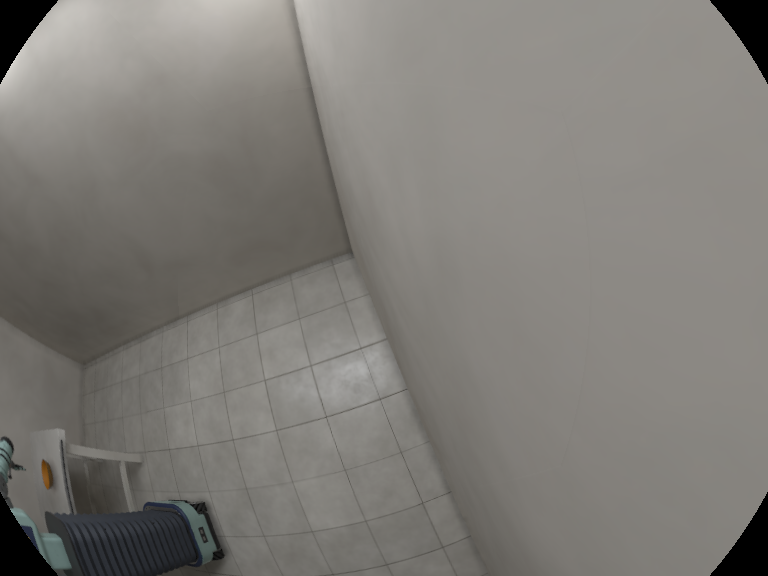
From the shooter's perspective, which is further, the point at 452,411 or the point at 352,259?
the point at 352,259

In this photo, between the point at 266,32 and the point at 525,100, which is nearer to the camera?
the point at 525,100

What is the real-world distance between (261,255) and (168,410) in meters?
1.282

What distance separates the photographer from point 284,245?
1.456 meters

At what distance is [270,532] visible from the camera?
0.873 m

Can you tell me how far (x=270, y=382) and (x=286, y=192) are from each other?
103.0 centimetres

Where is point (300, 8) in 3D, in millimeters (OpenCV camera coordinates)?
(-243, -812, 417)

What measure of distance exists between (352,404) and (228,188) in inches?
48.22

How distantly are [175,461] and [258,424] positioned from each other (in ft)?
2.509

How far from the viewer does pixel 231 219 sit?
1.153 m

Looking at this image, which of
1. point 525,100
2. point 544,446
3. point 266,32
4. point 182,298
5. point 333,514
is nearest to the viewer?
point 525,100

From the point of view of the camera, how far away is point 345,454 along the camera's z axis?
1119 millimetres

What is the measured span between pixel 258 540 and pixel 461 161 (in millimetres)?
1785

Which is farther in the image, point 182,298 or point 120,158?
point 182,298

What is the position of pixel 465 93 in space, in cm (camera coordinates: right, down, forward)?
(4.7, -11.2, 11.6)

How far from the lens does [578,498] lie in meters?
0.109

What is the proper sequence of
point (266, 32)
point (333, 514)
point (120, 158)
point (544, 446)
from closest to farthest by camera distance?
1. point (544, 446)
2. point (266, 32)
3. point (120, 158)
4. point (333, 514)

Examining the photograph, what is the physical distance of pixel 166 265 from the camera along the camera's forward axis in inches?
45.63

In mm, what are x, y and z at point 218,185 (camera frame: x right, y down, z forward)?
(-759, -470, 971)

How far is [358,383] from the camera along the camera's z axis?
1.306m

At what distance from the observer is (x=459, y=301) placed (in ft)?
0.820

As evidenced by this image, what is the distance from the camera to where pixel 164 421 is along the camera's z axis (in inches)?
46.20

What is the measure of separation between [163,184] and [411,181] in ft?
3.981
